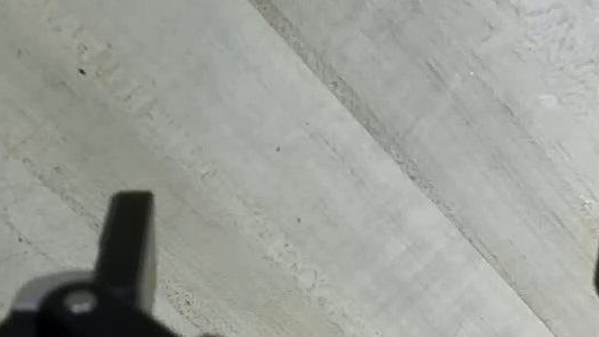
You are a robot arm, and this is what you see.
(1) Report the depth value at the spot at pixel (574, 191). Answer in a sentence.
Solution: The z-distance from the camera to the spot at pixel (574, 191) is 319 millimetres.
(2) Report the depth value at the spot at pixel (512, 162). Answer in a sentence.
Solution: The z-distance from the camera to the spot at pixel (512, 162) is 311 millimetres.
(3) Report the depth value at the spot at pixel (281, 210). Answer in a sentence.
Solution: The z-distance from the camera to the spot at pixel (281, 210) is 294 millimetres.
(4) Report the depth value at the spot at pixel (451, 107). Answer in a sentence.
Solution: The z-distance from the camera to the spot at pixel (451, 107) is 301 millimetres.
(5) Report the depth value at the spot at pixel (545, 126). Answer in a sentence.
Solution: The z-distance from the camera to the spot at pixel (545, 126) is 311 millimetres.
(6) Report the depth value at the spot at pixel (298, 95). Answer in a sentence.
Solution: The z-distance from the camera to the spot at pixel (298, 95) is 287 millimetres.
